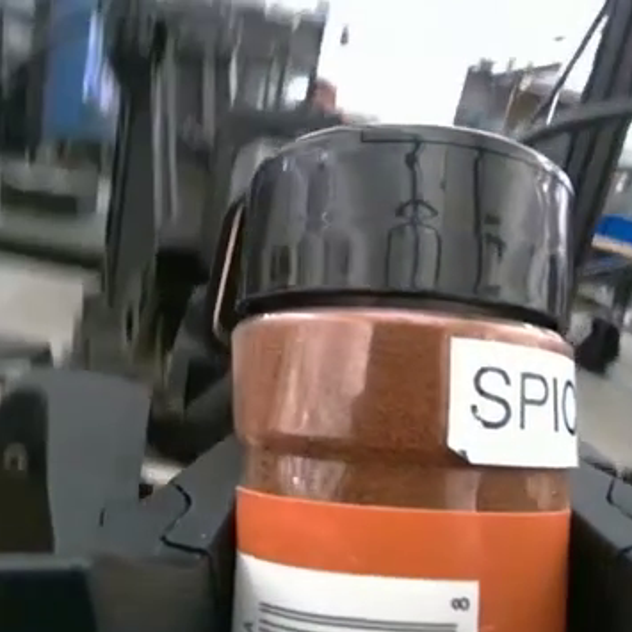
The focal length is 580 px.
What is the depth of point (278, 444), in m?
0.064
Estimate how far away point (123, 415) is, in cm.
12.1
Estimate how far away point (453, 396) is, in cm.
6.0
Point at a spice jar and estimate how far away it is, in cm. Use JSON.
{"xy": [403, 410], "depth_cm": 6.0}
